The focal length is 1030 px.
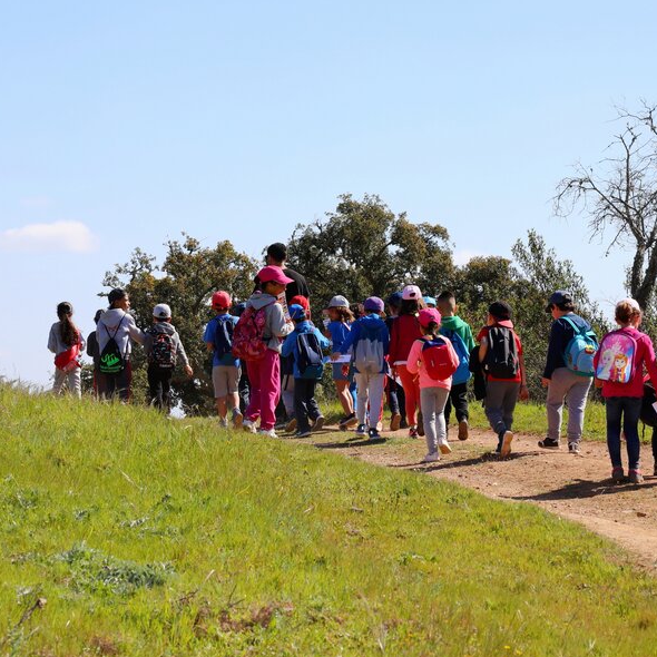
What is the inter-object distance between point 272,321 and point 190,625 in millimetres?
7629

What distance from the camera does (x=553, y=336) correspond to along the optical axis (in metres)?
14.1

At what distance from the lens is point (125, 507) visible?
23.5ft

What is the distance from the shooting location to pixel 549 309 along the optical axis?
14.3 meters

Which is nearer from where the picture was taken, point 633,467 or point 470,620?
point 470,620

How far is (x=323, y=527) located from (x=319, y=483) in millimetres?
2063

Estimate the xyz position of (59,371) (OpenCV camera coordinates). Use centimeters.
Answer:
(-439, 70, 1673)

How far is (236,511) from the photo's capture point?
7.44 meters

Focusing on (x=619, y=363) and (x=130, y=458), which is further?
(x=619, y=363)

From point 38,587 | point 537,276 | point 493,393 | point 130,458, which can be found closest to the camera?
point 38,587

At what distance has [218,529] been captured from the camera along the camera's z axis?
6.95 metres

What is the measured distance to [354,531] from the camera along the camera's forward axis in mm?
8616

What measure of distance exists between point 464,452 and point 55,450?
6919mm

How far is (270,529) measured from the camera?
7.14 meters

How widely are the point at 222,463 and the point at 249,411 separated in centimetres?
403

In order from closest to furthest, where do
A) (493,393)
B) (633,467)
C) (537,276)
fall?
(633,467) → (493,393) → (537,276)

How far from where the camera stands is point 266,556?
6514 millimetres

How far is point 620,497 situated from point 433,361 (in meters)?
3.20

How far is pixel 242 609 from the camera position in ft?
18.0

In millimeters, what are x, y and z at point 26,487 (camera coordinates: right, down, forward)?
(-2168, 1138, 7352)

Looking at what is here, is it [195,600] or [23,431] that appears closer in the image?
[195,600]

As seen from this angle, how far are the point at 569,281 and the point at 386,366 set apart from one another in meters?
18.2

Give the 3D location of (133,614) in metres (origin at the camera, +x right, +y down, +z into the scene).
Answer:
(-1.00, 1.46, 5.24)
